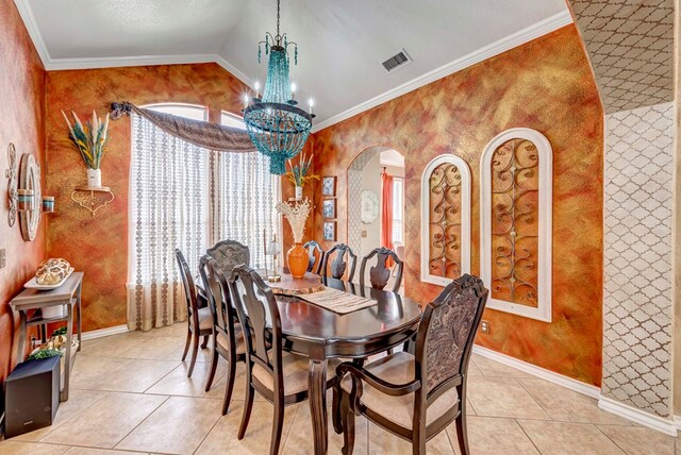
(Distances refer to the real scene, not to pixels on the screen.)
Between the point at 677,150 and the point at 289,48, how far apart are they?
386 cm

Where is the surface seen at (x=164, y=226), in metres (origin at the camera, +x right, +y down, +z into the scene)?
(-2.24, -0.01, 3.79)

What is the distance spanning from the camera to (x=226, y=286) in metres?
1.92

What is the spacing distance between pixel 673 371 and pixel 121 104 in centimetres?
552

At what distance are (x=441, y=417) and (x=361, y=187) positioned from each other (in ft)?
12.3

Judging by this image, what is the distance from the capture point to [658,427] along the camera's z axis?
1.96 meters

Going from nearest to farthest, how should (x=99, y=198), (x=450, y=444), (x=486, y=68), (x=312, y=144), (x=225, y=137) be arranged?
(x=450, y=444)
(x=486, y=68)
(x=99, y=198)
(x=225, y=137)
(x=312, y=144)

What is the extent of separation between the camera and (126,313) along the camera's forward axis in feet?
12.0

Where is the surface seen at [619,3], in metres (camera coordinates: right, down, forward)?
(1.32, -1.06, 1.41)

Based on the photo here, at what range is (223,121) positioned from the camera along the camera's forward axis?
4.44 meters

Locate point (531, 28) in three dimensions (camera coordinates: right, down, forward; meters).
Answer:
(1.64, -1.71, 2.55)

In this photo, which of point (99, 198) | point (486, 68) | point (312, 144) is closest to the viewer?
point (486, 68)

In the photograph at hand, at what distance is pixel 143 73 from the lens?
3701mm

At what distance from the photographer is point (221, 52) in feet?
13.7

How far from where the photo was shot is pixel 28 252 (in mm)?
2576

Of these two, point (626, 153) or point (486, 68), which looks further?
point (486, 68)

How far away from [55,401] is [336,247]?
244 cm

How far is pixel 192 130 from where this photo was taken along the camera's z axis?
390cm

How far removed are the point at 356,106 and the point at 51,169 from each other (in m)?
3.72

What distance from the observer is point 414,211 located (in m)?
3.67

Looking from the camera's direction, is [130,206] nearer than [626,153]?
No

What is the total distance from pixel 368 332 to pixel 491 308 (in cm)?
191

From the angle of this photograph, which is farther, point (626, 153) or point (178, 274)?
point (178, 274)
